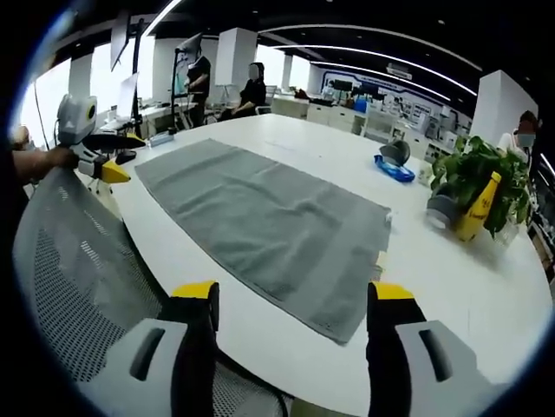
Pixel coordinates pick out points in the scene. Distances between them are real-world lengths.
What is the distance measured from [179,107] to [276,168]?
7.018 feet

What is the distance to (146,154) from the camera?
53.4cm

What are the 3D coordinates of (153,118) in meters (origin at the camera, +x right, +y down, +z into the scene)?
(-1.648, -1.016, 1.615)

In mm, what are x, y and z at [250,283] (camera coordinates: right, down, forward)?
(-50, 108, 223)

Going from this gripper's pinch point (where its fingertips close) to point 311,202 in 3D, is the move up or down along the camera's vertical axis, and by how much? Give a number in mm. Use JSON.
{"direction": "up", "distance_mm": 53}

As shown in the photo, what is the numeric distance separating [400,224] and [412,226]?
3.9 cm

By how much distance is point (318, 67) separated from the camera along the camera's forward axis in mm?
5432

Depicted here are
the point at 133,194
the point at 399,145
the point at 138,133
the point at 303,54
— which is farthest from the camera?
the point at 303,54

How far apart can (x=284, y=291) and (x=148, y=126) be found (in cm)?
332.5

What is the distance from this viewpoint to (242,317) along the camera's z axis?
183 mm

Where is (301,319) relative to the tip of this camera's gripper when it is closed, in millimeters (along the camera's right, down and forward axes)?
(5, 86, 61)

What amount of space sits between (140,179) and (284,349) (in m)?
0.525

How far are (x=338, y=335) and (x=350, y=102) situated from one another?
3885 mm

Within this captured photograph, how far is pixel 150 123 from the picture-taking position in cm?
214.5

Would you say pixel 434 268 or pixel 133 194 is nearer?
pixel 434 268

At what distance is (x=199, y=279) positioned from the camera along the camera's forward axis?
21.4 centimetres

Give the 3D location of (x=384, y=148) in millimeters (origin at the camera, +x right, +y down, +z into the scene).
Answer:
(351, -195, 581)

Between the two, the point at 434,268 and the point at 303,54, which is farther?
the point at 303,54

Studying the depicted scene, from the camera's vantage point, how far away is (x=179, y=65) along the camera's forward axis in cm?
131.5

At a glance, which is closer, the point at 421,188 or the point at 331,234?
the point at 331,234

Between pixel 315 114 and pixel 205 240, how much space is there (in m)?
2.906

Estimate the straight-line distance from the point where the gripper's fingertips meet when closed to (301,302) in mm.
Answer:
109

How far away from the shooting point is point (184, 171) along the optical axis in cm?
44.3

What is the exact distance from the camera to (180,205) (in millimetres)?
328

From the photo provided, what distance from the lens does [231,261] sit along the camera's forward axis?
0.806ft

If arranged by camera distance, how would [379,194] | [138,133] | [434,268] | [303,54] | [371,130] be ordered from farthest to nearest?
[303,54], [371,130], [138,133], [379,194], [434,268]

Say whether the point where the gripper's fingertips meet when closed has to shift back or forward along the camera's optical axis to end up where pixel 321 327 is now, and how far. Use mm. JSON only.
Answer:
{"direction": "forward", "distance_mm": 54}
